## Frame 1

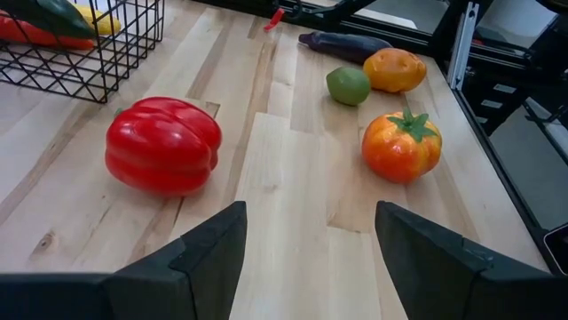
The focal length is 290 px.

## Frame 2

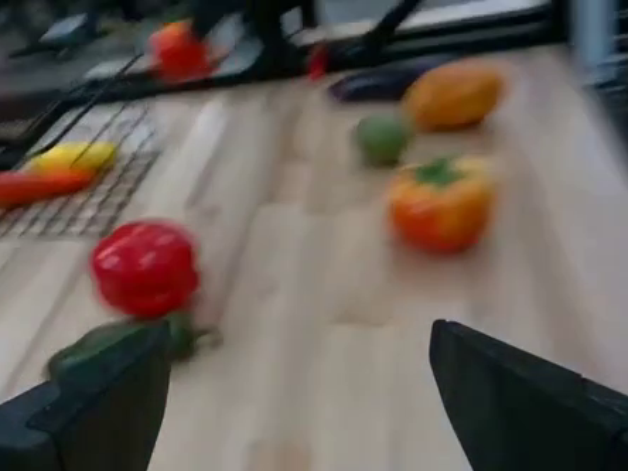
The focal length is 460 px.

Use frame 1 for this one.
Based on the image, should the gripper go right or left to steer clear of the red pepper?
right

